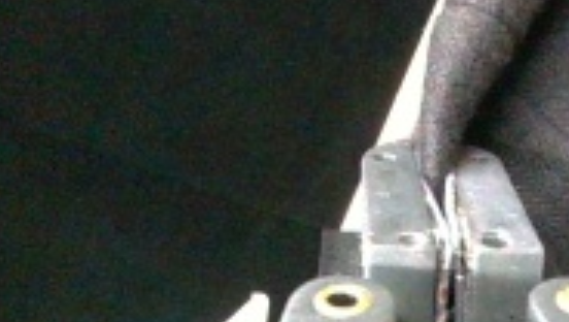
the surface at (137, 17) / the surface at (193, 54) distance (m)	0.1
distance the surface at (313, 190) to the surface at (143, 119) (m)	0.4
depth to the surface at (137, 212) (m)	1.3
3D distance between the surface at (137, 212) and the surface at (208, 137) (m)	0.2
the surface at (208, 137) z-depth (m)	1.3
nearest to cam (the surface at (313, 190)|the surface at (137, 17))	surface at (137, 17)
